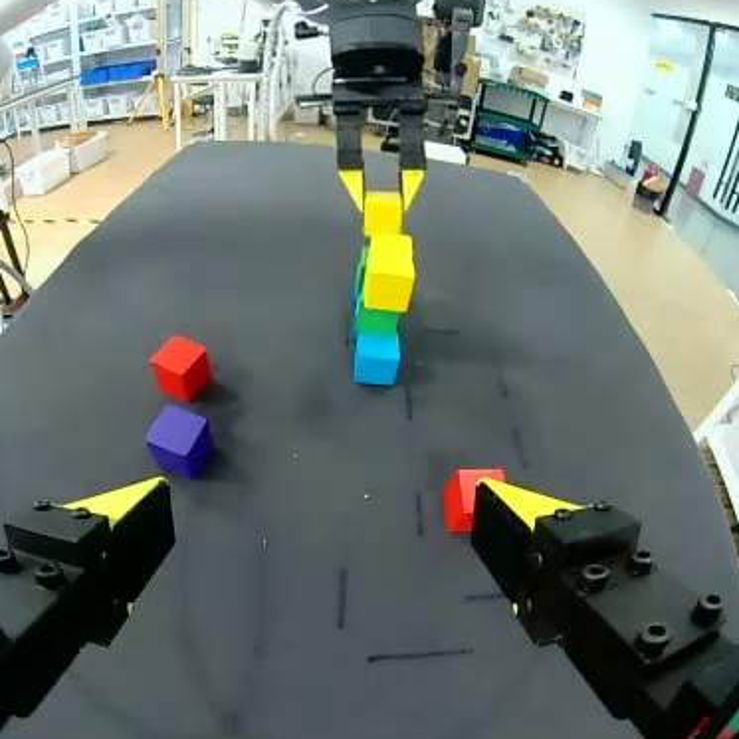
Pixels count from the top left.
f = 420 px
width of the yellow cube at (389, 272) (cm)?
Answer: 3.3 cm
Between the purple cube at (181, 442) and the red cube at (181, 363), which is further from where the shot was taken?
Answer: the red cube
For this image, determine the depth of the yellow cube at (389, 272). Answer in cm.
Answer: 27.2 cm
